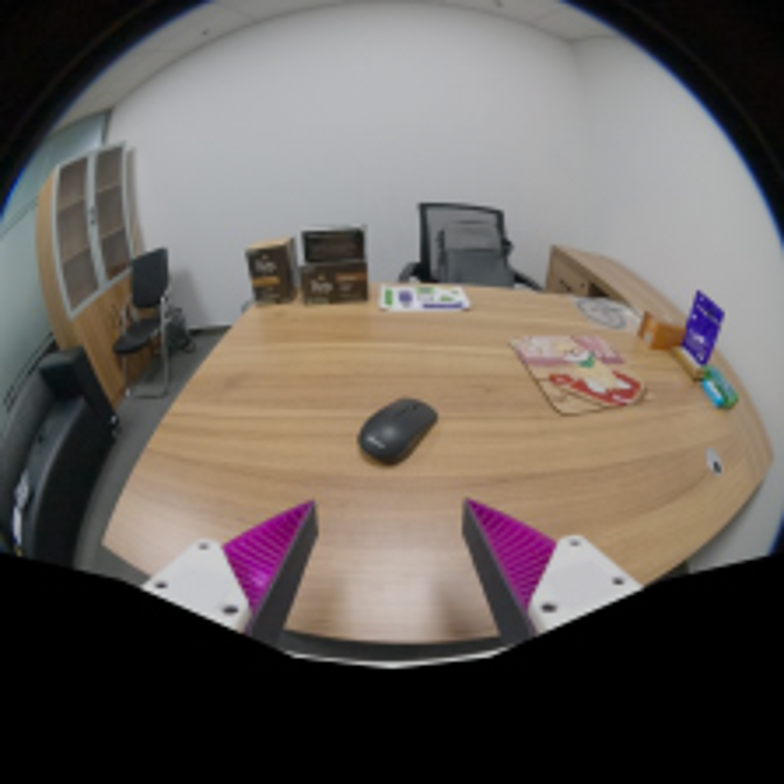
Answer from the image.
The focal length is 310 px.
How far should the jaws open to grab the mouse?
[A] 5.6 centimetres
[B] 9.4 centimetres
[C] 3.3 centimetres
A
